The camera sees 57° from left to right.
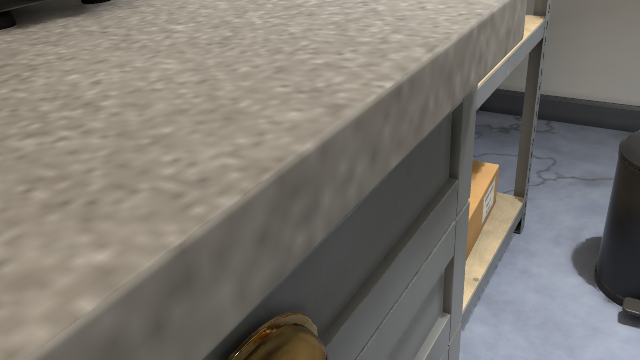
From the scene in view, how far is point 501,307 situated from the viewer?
1.39 meters

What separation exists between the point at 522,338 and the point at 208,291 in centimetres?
127.4

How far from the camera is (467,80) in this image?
31.9 centimetres

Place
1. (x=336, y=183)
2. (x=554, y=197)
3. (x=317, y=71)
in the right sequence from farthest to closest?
1. (x=554, y=197)
2. (x=317, y=71)
3. (x=336, y=183)

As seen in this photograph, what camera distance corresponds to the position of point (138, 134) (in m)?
0.20

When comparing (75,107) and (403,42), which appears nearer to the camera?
(75,107)

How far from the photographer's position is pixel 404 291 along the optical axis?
0.40m

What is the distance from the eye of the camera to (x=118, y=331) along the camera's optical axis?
131 millimetres

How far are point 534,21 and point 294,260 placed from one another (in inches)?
52.09

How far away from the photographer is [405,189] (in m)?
0.38

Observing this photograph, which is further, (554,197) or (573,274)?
(554,197)

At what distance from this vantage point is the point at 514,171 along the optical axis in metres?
1.97

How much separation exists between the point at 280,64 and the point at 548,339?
121.3 centimetres

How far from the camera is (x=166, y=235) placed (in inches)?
5.77

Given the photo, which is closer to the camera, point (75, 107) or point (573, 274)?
point (75, 107)

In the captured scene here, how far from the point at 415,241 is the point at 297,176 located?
22.4 centimetres

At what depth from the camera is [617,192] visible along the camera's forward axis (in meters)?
1.30

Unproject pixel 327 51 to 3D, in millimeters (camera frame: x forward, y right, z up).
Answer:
(281, 4, 62)

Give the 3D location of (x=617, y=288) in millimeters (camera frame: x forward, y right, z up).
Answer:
(1356, 690, -251)

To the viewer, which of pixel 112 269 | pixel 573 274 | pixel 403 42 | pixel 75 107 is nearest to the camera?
pixel 112 269

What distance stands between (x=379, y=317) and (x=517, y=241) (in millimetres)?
1356

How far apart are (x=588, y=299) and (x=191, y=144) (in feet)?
4.62

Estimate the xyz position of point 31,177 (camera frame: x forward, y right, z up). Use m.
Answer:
(0.180, -0.089, 0.001)
